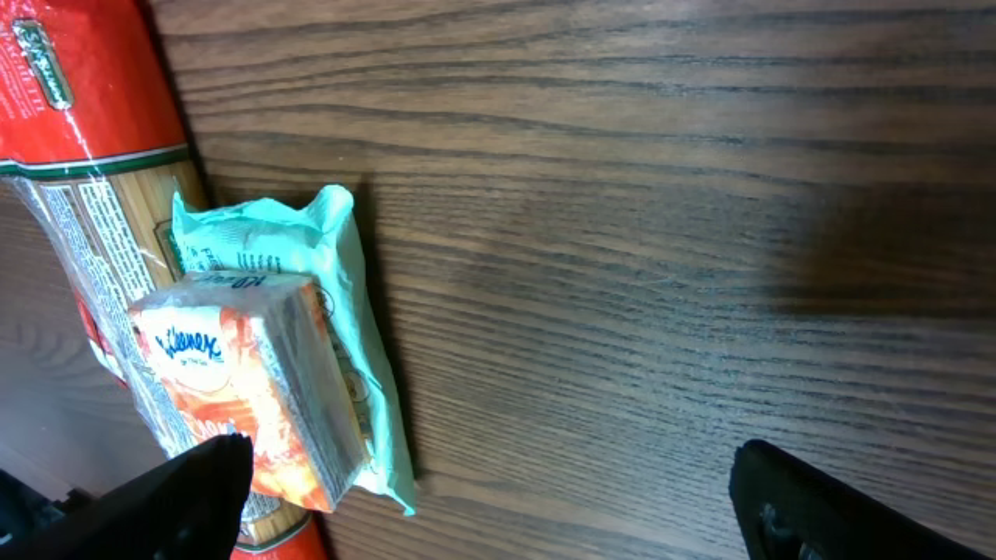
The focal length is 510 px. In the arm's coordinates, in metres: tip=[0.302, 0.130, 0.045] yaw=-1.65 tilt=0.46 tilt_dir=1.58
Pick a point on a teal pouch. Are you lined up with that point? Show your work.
Teal pouch: pixel (254, 235)
Going straight down, the gripper lands at: (582, 324)
Gap right in the picture ≈ -0.100 m
Gap up in the picture ≈ 0.015 m
Picture right, in the arm's axes = (cos(yaw), sin(yaw)) = (cos(-1.65), sin(-1.65)) = (-0.079, -0.997)
Picture up, in the arm's axes = (-sin(yaw), cos(yaw)) = (0.997, -0.079)
Move = gap right · picture right + gap up · picture up = -0.100 · (-0.079, -0.997) + 0.015 · (0.997, -0.079) = (0.023, 0.099) m
Target = tip + move = (0.302, 0.130) + (0.023, 0.099) = (0.325, 0.229) m
Distance to move = √(0.023² + 0.099²) = 0.102 m
Lined up (within 0.02 m)? 0.102 ≥ 0.02, so no
